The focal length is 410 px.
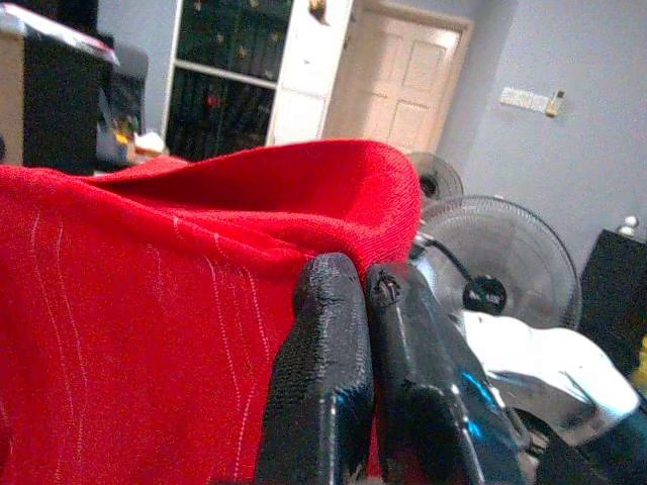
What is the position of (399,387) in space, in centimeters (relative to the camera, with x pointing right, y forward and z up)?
(1.1, 6.0, -2.1)

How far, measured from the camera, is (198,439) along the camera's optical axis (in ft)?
0.405

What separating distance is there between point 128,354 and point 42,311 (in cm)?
4.8

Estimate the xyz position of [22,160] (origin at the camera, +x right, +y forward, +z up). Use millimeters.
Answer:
(-660, 880, 185)

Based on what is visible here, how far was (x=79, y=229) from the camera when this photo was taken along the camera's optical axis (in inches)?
5.64

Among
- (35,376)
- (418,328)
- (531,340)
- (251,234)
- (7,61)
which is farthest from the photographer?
(7,61)

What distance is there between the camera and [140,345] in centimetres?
13.9

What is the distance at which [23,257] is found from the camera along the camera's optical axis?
0.155 m

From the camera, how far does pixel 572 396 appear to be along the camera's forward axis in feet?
0.920

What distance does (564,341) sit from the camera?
304 mm

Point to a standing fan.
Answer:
(500,274)

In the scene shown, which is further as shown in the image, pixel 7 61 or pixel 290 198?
pixel 7 61

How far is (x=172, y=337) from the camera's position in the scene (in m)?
0.130

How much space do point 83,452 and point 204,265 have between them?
9.5 centimetres

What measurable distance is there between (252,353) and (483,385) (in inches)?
2.72

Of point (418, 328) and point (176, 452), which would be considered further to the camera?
point (176, 452)

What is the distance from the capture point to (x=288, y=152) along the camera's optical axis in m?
0.149
